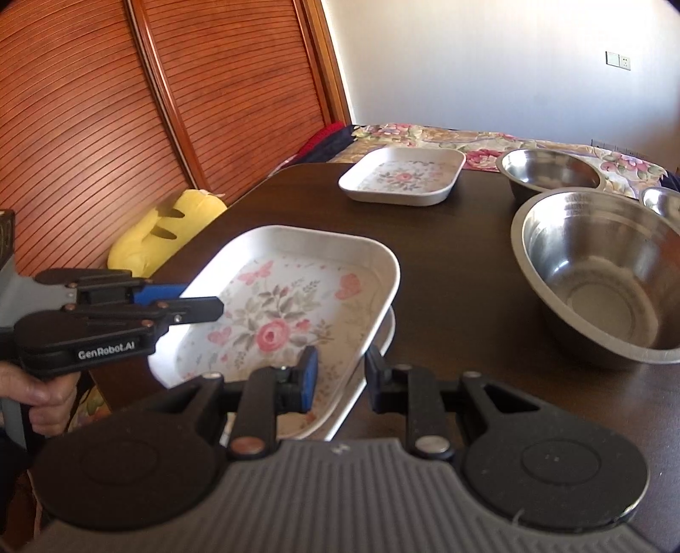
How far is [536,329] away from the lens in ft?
0.62

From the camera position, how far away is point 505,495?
0.127 feet

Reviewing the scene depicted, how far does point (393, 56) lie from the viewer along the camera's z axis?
1.72 metres

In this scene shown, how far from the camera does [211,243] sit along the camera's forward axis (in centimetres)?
39.0

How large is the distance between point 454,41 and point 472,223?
191.2 centimetres

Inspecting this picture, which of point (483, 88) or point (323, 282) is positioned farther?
point (483, 88)

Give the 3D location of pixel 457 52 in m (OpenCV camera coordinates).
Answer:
(0.719, -1.415, 1.489)

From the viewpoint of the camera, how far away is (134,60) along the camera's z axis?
1.874ft

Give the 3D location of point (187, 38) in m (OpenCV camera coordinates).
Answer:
(-0.464, -0.726, 0.650)

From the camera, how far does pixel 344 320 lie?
17.0 cm

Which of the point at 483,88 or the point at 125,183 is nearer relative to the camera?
the point at 125,183

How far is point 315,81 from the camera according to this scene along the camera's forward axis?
3.775 feet

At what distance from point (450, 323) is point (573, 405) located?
0.349ft

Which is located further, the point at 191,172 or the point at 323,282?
the point at 191,172

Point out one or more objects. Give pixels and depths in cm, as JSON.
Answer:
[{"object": "smaller floral plate", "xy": [404, 181], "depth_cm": 38.6}, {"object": "slatted wooden wall", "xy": [106, 106], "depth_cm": 56.4}, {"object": "big steel bowl", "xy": [604, 272], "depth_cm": 20.2}, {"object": "yellow plush toy", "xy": [166, 230], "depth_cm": 69.8}, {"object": "large white floral plate", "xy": [281, 315], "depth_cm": 18.2}]

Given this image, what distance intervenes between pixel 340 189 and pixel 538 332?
0.31 metres

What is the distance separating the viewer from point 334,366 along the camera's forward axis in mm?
151

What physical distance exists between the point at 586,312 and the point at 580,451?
0.637ft
